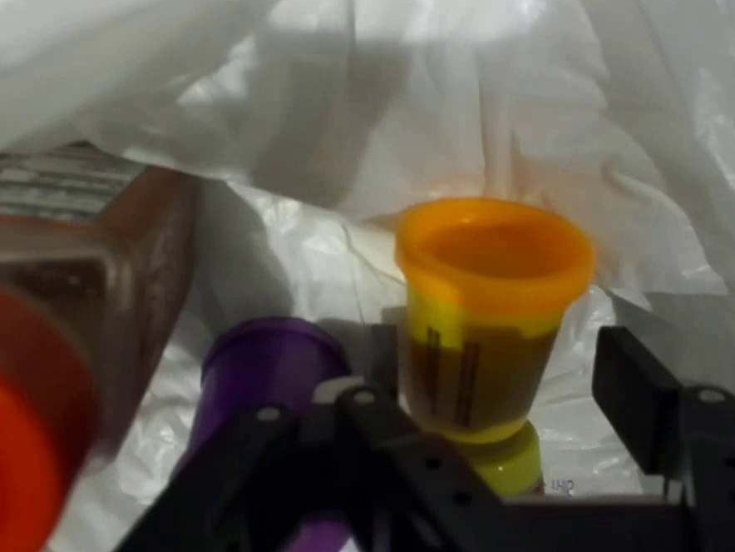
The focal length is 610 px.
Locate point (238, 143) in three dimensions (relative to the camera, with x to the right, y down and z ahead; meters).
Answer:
(-0.030, -0.031, 0.145)

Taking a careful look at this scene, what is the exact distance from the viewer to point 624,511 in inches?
3.65

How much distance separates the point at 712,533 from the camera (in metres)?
0.077

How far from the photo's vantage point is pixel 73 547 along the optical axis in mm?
204

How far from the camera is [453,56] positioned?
0.470 ft

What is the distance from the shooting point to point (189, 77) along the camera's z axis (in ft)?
0.462

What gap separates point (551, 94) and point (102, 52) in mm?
101

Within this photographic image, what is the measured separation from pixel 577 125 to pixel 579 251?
31 mm

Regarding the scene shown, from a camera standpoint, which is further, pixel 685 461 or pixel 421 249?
pixel 421 249

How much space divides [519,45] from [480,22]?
0.034ft

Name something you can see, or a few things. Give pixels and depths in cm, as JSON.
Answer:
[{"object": "orange lid", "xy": [493, 265], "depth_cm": 14.8}, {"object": "purple container", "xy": [273, 362], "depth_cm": 16.3}]

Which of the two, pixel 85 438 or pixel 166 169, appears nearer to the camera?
pixel 85 438

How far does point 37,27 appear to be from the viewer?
0.400 ft

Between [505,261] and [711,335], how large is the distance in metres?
0.072

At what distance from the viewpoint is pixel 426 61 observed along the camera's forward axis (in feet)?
0.472

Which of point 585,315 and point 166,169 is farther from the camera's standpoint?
point 585,315

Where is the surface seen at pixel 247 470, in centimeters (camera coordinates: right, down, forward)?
(-1.9, 3.2, 10.0)

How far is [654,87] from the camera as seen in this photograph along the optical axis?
138 millimetres
